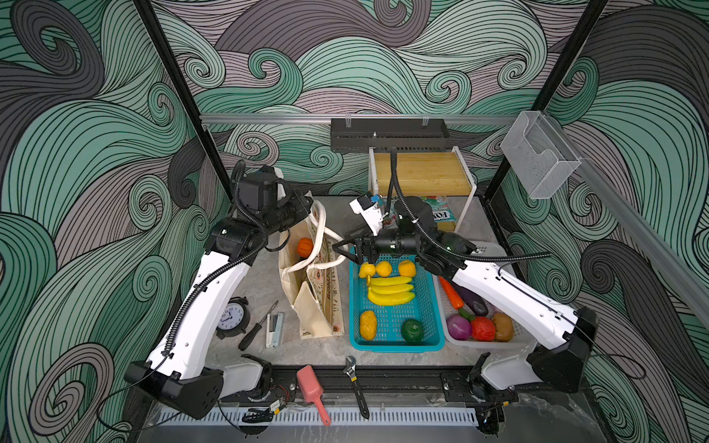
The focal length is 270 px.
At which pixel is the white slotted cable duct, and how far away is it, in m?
(341, 417), 0.707 m
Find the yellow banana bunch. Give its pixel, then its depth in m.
(391, 290), 0.899 m
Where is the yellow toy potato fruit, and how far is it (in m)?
(368, 322), 0.823 m
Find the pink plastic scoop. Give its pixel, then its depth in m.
(311, 386), 0.732 m
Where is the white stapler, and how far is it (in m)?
(274, 322), 0.845 m
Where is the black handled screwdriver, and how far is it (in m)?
(256, 329), 0.845 m
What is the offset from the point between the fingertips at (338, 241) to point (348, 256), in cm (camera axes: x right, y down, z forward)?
2.2, 2.9, -5.0
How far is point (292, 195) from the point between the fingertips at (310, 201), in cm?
10.8
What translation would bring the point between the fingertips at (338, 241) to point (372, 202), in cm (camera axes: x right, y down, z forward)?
7.5, -8.8, -7.2
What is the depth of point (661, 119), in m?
0.58
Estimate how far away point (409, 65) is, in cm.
85.1
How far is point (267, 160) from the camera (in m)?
1.12
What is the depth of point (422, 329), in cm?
82.2
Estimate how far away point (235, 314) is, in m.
0.86
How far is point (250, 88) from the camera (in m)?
0.89
